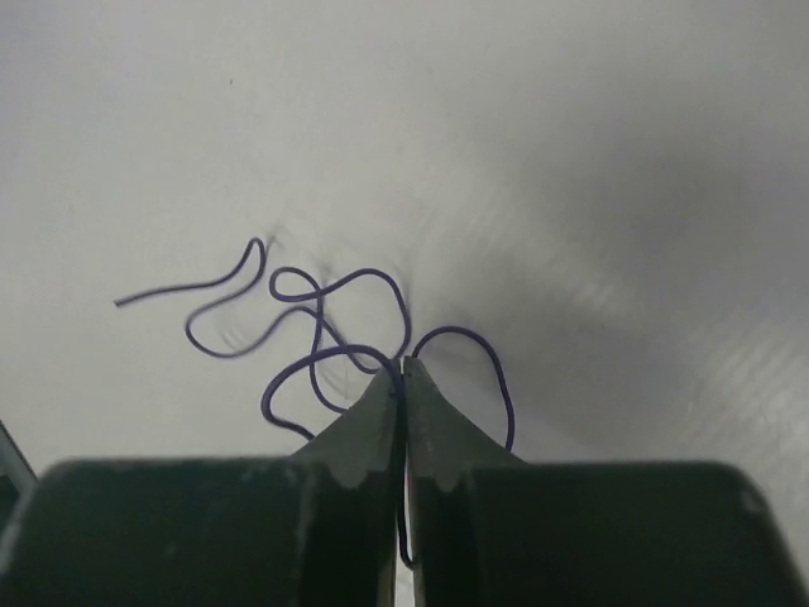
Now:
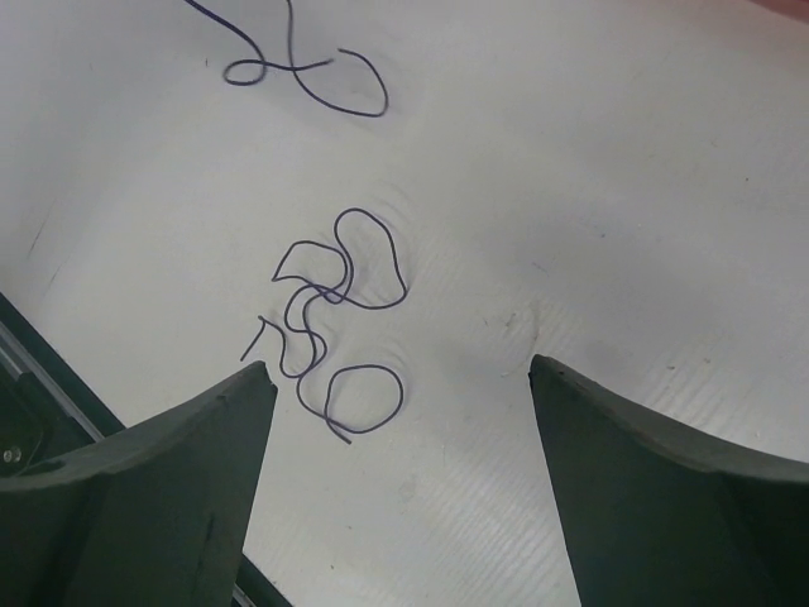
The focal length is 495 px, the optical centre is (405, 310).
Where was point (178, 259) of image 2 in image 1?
[122, 278]
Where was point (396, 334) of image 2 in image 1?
hidden
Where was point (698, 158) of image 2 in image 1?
out of view
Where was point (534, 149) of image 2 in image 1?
out of view
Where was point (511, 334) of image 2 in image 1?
hidden
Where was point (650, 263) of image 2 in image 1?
out of view
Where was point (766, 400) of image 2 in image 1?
out of view
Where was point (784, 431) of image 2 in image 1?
out of view
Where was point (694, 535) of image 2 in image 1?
on the gripper
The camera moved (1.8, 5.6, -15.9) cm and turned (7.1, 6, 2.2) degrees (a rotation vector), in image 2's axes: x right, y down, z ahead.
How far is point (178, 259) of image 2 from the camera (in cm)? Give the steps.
In image 1: (122, 278)
Lens distortion: small
Corrected for the turn = (122, 278) rotated by (-7.1, -6, -2.2) degrees = (48, 352)
Parallax in x = 48 - 178 = -130 px
Pixels from centre = 48 - 405 = -357 px
Depth = (focal length · move right - pixels from centre · move ahead) / parallax = (495 · 1.8 - (-357) · (-15.9)) / (-130) = (891 - 5676.3) / (-130) = -4785.3 / (-130) = 36.8 cm
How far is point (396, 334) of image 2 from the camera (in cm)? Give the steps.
In image 1: hidden, so can't triangulate
Estimated depth ≈ 30.4 cm
